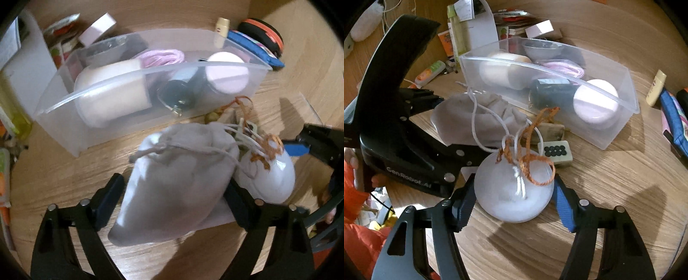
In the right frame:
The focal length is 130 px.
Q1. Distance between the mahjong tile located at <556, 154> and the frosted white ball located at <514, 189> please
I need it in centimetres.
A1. 5.7 cm

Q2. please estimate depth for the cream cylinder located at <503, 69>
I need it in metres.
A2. 0.148 m

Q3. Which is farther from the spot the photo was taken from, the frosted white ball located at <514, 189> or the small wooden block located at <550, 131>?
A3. The small wooden block

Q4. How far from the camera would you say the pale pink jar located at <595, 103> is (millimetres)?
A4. 105 mm

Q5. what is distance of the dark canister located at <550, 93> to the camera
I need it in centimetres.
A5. 13.4 cm

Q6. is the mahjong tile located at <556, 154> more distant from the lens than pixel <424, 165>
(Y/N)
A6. Y

